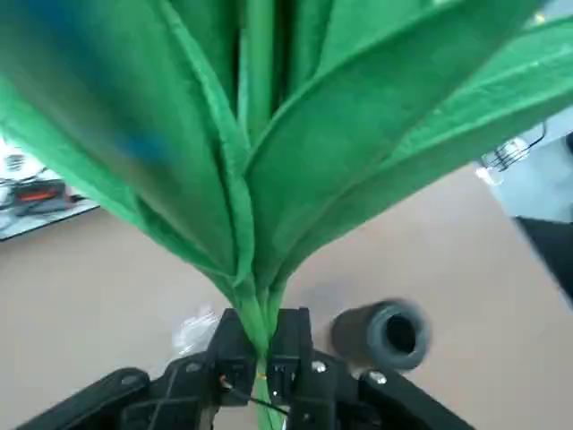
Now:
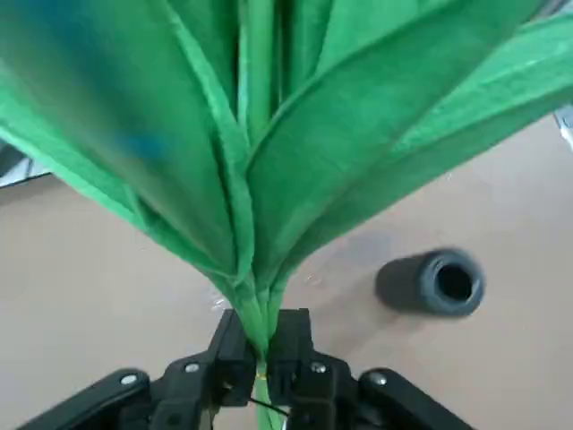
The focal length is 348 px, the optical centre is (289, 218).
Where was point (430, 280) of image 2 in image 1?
[378, 331]
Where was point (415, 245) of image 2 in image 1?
[366, 292]
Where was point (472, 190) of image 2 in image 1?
[414, 235]
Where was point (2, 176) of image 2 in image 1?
out of view
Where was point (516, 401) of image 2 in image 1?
out of view
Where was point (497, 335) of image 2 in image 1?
[450, 377]
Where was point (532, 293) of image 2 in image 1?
[478, 331]
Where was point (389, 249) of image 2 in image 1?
[341, 298]
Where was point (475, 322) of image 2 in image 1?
[429, 365]
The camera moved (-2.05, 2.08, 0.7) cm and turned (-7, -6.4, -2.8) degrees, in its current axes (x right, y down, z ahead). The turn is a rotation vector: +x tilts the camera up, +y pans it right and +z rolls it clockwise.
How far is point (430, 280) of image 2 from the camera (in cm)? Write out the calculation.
In image 1: (378, 331)
Lens distortion: small
Without the rotation = (378, 331) rotated by (7, 6.4, 2.8) degrees = (412, 294)
Disparity in x = 412 − 430 = -18 px
Pixels from centre = 412 − 289 = 123 px
Depth = (focal length × move right − pixels from centre × move ahead) / disparity = (348 × (-2.05) − 123 × 0.7) / (-18) = (-713.4 − 86.1) / (-18) = -799.5 / (-18) = 44.4 cm
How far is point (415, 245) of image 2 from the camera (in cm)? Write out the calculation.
In image 1: (366, 292)
Lens distortion: small
Without the rotation = (366, 292) rotated by (7, 6.4, 2.8) degrees = (403, 255)
Disparity in x = 403 − 415 = -12 px
Pixels from centre = 403 − 289 = 114 px
Depth = (focal length × move right − pixels from centre × move ahead) / disparity = (348 × (-2.05) − 114 × 0.7) / (-12) = (-713.4 − 79.8) / (-12) = -793.2 / (-12) = 66.1 cm
